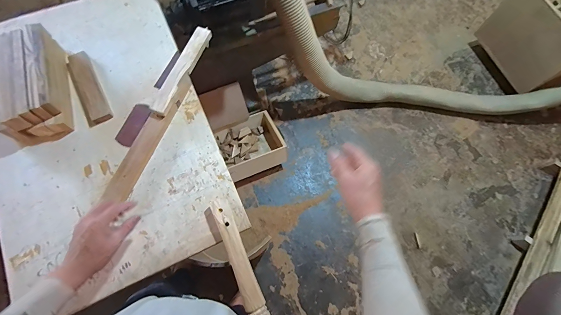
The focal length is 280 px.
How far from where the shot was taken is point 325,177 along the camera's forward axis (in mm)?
1725

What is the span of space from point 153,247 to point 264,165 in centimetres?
99.2

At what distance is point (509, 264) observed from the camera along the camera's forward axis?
5.199 ft

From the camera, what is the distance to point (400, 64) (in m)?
2.05

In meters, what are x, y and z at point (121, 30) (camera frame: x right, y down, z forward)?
(-0.473, -0.377, 0.836)

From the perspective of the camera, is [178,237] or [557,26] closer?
[178,237]

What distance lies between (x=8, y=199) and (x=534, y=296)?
2061mm

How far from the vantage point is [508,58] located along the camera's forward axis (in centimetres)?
188.5

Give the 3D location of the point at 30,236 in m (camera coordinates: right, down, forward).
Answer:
(-0.562, 0.179, 0.630)

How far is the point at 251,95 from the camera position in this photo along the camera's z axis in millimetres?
1652

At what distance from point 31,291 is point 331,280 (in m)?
1.31

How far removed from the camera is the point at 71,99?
702 mm

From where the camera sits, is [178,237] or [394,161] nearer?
[178,237]

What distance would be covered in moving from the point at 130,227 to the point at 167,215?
0.299 ft

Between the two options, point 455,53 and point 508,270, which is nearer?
point 508,270

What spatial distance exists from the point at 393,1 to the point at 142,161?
7.808 ft

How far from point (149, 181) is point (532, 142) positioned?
7.653ft

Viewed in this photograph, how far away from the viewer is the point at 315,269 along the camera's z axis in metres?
1.52

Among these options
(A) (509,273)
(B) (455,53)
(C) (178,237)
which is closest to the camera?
(C) (178,237)

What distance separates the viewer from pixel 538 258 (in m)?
1.47

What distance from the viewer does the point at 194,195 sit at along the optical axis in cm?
67.5

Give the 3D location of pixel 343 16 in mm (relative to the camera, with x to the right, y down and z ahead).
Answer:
(474, -1058, 2105)

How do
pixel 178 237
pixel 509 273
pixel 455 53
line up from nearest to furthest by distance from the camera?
pixel 178 237 → pixel 509 273 → pixel 455 53
